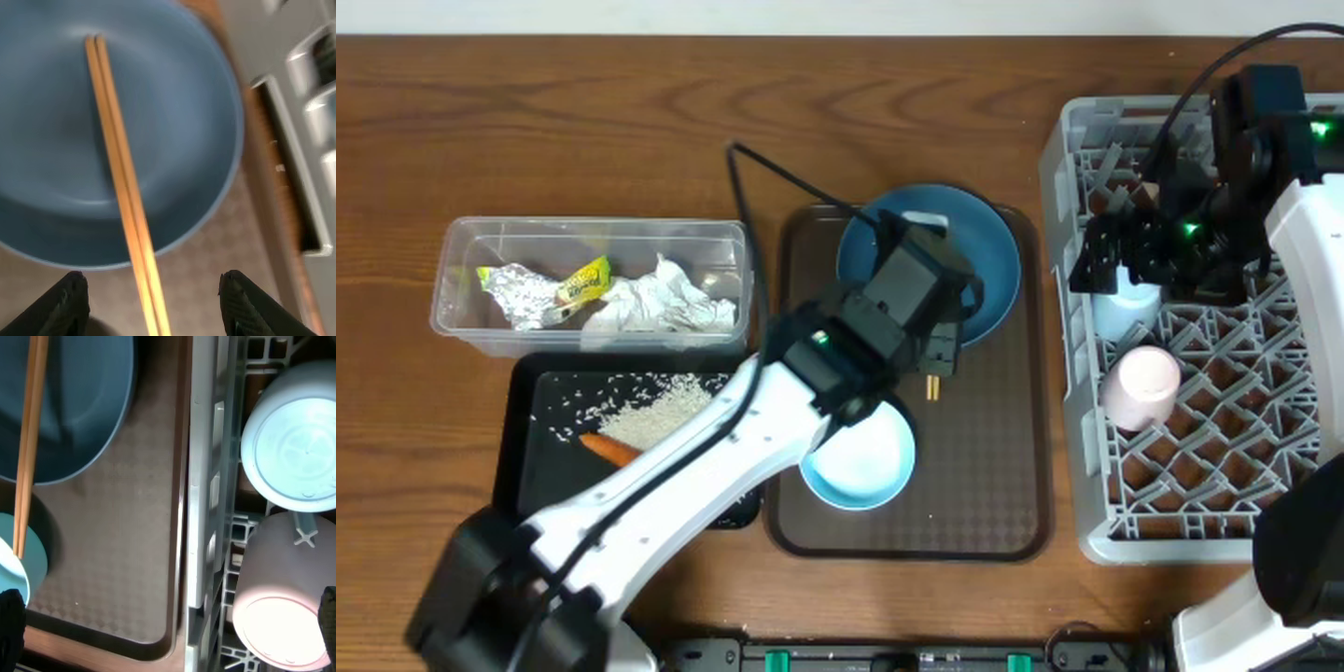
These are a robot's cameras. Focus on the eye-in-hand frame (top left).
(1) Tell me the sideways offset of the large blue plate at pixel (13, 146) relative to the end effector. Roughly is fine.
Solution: Left 10 centimetres.
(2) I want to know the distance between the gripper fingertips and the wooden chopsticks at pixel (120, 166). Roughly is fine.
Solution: 12 centimetres.
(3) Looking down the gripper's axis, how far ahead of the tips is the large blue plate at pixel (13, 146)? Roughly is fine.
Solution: 15 centimetres.
